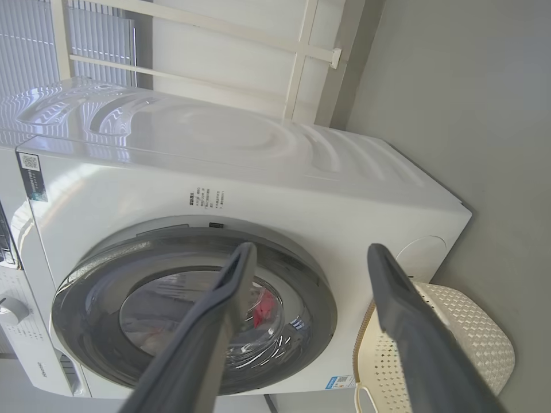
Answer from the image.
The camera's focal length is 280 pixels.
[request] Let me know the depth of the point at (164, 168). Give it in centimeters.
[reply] 36.3cm
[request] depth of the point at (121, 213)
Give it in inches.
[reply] 15.2in
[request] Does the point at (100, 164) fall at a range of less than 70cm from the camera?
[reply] yes
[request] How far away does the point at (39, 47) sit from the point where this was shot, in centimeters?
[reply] 93.5cm
